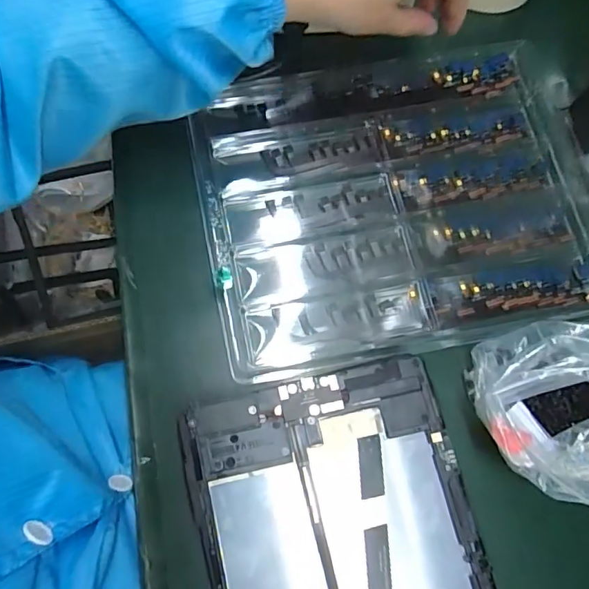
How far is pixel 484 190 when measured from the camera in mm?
375

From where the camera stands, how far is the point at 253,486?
0.909 ft

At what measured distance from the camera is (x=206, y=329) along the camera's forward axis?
0.32 meters

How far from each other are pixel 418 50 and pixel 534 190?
0.14m

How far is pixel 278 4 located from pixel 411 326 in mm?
214

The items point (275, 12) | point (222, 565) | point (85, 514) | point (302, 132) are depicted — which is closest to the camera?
point (222, 565)

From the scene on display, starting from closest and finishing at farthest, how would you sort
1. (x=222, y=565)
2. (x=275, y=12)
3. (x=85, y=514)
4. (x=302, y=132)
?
(x=222, y=565), (x=275, y=12), (x=85, y=514), (x=302, y=132)

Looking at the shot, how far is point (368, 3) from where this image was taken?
1.003 feet

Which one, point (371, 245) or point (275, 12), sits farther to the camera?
point (371, 245)

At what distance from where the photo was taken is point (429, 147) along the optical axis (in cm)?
38.3

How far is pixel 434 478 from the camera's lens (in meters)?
0.29

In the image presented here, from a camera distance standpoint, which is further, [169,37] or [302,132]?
[302,132]

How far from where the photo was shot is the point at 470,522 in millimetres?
283

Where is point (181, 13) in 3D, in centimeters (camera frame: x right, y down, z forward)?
(-5.9, -14.6, 25.6)

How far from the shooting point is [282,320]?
0.33 m

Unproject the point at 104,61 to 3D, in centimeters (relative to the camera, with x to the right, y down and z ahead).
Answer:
(-10.6, -13.0, 27.1)

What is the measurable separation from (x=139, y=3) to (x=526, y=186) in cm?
29.2

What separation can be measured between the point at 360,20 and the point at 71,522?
37.6cm

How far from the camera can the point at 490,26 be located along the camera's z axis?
424mm

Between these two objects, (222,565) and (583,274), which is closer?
(222,565)

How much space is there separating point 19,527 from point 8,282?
43.4 cm

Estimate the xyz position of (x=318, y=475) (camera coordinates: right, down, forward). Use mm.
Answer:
(14, 105, 281)

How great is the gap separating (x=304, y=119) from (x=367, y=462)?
0.812 ft
